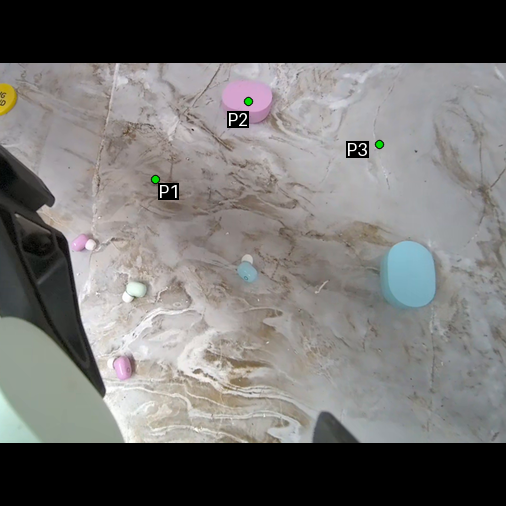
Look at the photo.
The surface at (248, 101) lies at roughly 0.375 m from the camera.
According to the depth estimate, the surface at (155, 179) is 0.367 m from the camera.
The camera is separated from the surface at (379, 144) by 0.394 m.
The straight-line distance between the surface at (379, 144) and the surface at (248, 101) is 0.157 m.
